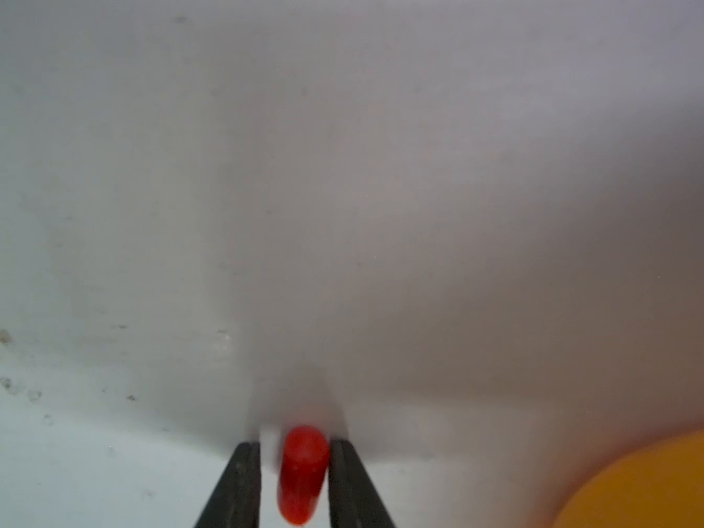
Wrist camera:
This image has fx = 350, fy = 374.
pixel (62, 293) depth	0.074 metres.
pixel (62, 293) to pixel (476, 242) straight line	0.093 metres.
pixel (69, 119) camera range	0.060 metres.
